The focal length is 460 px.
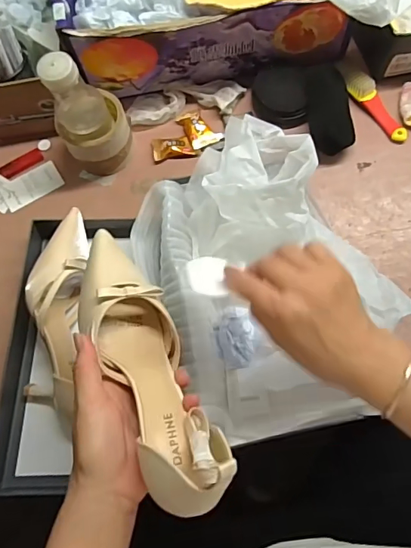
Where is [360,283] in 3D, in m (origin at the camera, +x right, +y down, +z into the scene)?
(0.153, 0.007, 0.451)

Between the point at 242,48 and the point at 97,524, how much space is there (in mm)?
564

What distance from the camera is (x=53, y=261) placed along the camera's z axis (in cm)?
54.6

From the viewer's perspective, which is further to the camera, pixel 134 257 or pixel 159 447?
pixel 134 257

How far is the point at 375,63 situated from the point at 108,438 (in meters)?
0.60

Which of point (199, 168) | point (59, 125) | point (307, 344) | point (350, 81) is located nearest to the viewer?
point (307, 344)

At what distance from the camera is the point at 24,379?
1.889 feet

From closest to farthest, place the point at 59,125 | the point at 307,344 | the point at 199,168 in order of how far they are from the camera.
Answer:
the point at 307,344 → the point at 199,168 → the point at 59,125

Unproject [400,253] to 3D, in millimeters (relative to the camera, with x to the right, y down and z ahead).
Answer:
(257, -28, 595)

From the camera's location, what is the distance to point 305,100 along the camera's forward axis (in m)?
0.63

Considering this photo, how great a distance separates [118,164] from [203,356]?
0.29m

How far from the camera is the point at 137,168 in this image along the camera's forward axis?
64.5 centimetres

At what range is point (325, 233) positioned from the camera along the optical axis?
19.05 inches

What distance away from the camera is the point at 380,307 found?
0.44 metres

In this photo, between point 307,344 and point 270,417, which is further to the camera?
point 270,417

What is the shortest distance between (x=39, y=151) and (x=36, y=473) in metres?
0.41

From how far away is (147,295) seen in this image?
42.4cm

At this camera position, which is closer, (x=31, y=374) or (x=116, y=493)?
(x=116, y=493)

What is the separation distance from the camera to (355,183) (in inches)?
24.56

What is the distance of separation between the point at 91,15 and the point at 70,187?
22.8cm

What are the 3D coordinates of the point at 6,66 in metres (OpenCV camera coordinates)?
(-0.248, -0.261, 0.561)

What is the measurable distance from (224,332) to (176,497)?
19.2 cm

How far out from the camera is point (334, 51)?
64.3cm
